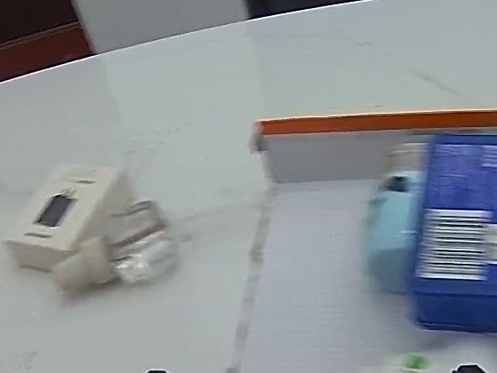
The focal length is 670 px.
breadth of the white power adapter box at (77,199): 84 mm
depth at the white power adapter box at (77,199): 405 mm
